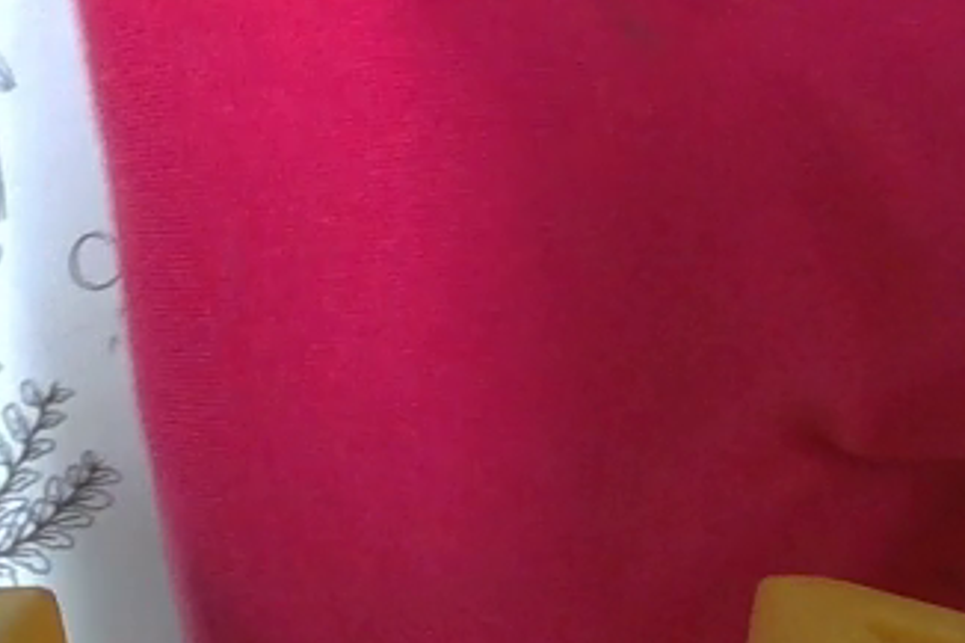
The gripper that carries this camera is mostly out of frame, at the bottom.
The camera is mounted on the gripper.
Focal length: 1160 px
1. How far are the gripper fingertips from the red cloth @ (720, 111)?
approximately 7.2 centimetres
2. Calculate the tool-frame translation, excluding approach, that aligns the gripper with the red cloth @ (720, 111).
right: 3.7 centimetres, then up: 2.4 centimetres
